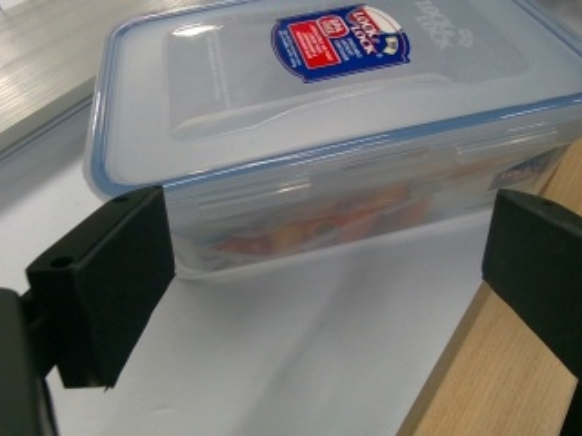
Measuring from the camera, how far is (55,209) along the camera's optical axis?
21.3cm

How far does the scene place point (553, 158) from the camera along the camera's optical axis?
152mm

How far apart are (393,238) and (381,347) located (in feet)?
0.175

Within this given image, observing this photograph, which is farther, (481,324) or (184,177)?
(481,324)

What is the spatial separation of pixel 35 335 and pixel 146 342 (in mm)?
103

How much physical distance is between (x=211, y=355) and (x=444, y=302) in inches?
3.88

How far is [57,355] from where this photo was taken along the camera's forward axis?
0.073 metres

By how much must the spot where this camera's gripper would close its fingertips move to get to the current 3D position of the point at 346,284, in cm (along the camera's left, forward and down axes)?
(-1.1, 6.2, 2.7)

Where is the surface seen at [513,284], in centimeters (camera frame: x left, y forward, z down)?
(-5.2, 9.1, 1.6)

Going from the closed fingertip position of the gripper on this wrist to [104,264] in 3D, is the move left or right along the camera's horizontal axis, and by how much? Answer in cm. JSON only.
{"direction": "left", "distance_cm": 4.8}

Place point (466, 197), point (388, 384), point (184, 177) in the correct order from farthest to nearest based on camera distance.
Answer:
point (466, 197) > point (388, 384) > point (184, 177)

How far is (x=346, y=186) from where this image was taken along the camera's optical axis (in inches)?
5.32

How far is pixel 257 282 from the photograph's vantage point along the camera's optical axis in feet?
0.581

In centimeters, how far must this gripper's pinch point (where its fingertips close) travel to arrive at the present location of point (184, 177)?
5.2

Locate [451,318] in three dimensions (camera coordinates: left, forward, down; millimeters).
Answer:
(-66, 160, 42)

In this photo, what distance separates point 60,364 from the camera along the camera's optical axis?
0.074m

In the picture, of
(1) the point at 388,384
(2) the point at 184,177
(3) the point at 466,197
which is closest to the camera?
(2) the point at 184,177

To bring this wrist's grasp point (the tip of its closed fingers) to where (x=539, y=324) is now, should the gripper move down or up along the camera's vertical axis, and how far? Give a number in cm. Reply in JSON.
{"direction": "down", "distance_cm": 2.1}

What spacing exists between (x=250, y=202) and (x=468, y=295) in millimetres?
103

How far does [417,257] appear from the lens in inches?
7.04

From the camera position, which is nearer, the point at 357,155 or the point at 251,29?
the point at 357,155

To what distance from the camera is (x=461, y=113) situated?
132 millimetres

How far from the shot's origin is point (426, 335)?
6.19 inches

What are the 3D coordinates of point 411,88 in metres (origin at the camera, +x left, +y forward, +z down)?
(-0.044, 0.140, -0.047)

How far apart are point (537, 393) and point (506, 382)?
1.1cm

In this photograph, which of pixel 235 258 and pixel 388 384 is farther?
pixel 235 258

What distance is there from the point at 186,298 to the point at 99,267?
10.4 centimetres
